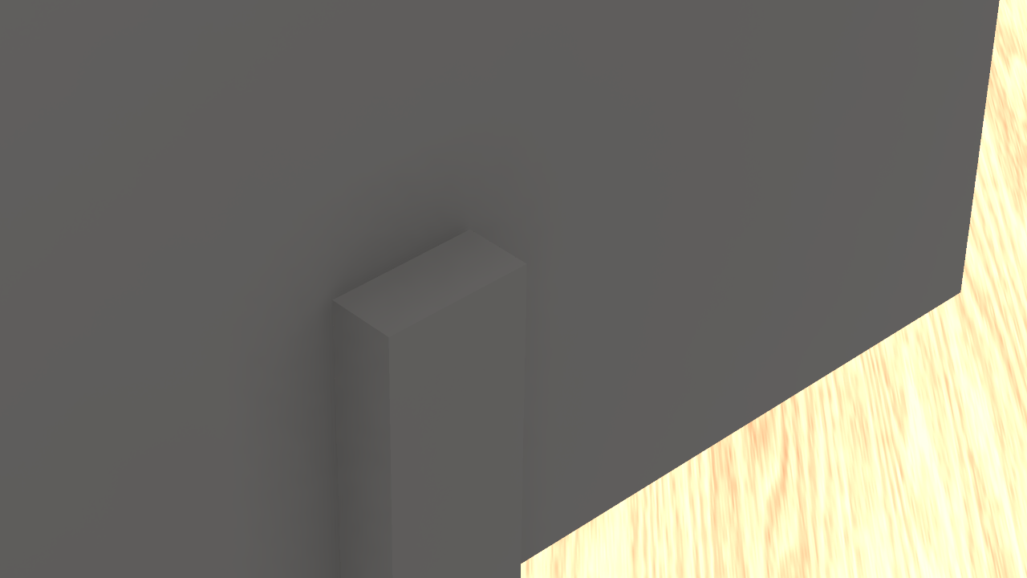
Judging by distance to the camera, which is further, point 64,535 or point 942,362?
point 942,362

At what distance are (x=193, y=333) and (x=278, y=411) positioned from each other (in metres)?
0.051

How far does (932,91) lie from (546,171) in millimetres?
203

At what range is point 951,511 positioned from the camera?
1159 millimetres

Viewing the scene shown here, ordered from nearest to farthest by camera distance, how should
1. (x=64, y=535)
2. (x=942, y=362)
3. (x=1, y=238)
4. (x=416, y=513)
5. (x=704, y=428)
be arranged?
(x=1, y=238) < (x=64, y=535) < (x=416, y=513) < (x=704, y=428) < (x=942, y=362)

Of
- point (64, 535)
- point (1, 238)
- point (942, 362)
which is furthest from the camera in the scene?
point (942, 362)

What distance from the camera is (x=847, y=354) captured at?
1.026 metres

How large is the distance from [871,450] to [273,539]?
430 mm

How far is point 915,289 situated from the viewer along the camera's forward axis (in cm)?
104.1

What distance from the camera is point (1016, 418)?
1213mm

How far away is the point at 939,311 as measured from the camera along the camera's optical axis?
1.279 m

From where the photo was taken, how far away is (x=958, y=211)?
1038 millimetres

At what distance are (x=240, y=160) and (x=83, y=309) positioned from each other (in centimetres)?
6.0

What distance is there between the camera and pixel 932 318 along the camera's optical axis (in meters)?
1.274

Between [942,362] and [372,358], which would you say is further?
[942,362]

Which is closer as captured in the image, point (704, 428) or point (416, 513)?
point (416, 513)

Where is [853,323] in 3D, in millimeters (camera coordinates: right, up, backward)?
(127, -13, -1019)

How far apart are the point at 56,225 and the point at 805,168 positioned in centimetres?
32.7

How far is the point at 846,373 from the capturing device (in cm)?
123.8

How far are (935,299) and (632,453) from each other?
17.0 cm

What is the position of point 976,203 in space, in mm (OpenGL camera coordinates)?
(231, 43, -1355)

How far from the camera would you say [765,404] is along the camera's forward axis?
39.35 inches

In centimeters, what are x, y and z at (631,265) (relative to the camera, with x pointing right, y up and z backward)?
(3.9, 0.8, -90.0)
